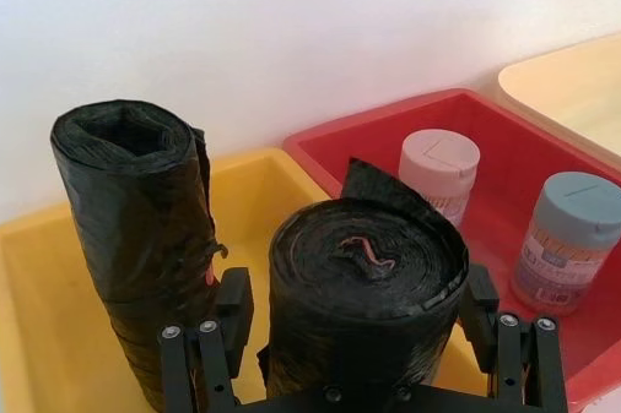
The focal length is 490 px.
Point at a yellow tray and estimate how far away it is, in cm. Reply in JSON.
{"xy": [25, 313], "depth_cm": 24.9}
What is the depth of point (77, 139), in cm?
16.1
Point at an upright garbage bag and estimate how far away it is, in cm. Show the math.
Pixel: (363, 266)
Edges: (271, 275), (463, 291)
Size in the image = sqrt((463 - 271)**2 + (291 - 275)**2) = 193 px
True size ~ 4.9 cm
Distance from the camera = focal length * true size / size in the image = 490 * 4.9 / 193 = 12.4 cm
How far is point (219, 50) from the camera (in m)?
0.29
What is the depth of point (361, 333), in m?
0.11
